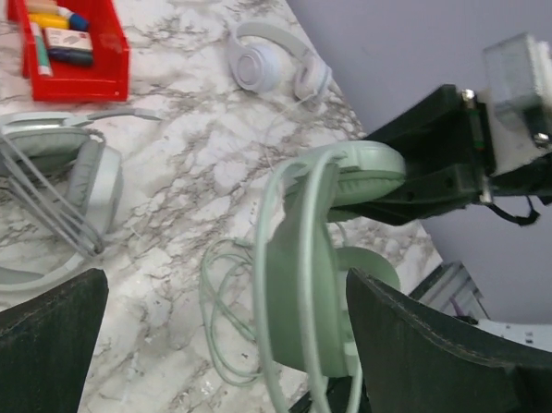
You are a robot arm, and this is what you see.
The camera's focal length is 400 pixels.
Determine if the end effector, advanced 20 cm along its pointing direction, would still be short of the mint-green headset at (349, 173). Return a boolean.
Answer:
false
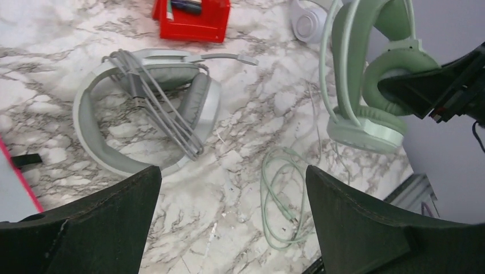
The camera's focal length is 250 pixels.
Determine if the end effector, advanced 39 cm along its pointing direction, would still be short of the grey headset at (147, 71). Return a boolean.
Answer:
false
